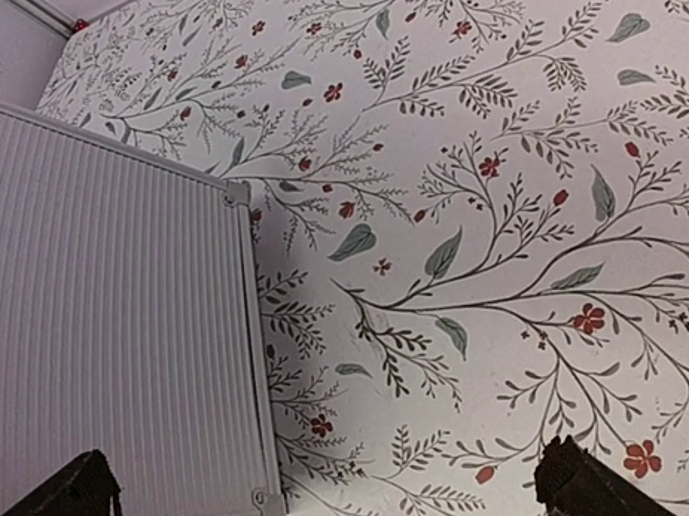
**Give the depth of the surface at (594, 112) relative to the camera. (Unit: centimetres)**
Approximately 26.2 centimetres.

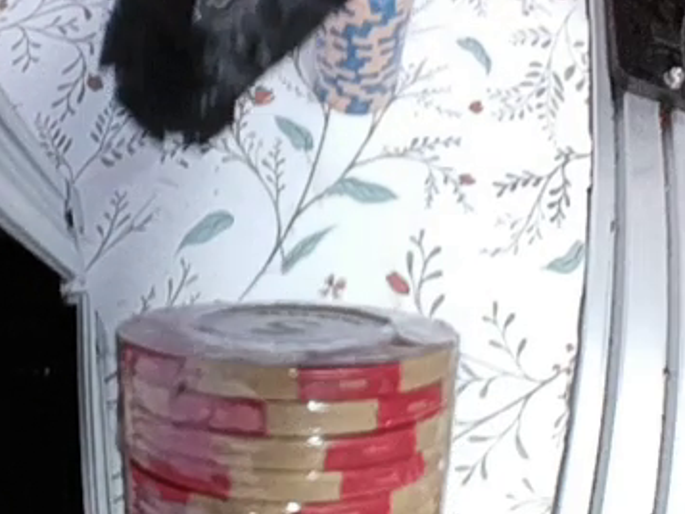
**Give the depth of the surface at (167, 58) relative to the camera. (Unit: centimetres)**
Approximately 8.3 centimetres.

